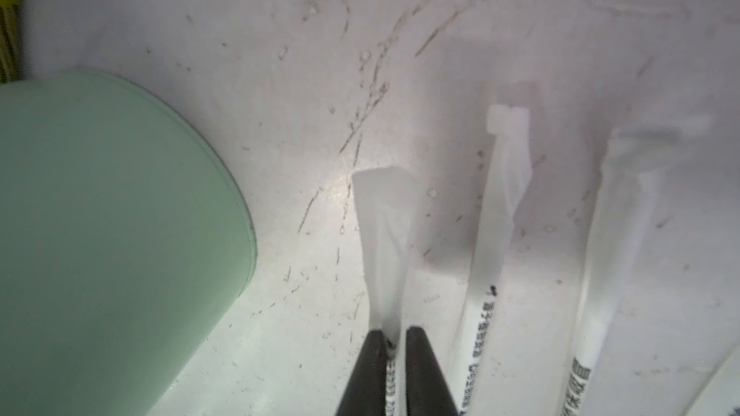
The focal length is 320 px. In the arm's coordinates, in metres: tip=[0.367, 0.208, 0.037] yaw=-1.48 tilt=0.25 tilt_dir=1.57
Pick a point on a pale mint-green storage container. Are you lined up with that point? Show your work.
Pale mint-green storage container: pixel (101, 246)
Spot straight below the gripper: (409, 290)
Error right in the picture ≈ -0.069 m
Error up in the picture ≈ 0.037 m
Picture right, in the arm's axes = (cos(yaw), sin(yaw)) = (cos(-1.48), sin(-1.48)) = (0.091, -0.996)
Picture up, in the arm's axes = (-sin(yaw), cos(yaw)) = (0.996, 0.091)
Move = error right * picture right + error up * picture up = -0.069 * (0.091, -0.996) + 0.037 * (0.996, 0.091) = (0.031, 0.072) m
Goal = tip + move = (0.367, 0.208) + (0.031, 0.072) = (0.398, 0.280) m
Length of the move = sqrt(0.031^2 + 0.072^2) = 0.078 m
Lined up (within 0.02 m)? 0.078 >= 0.02, so no
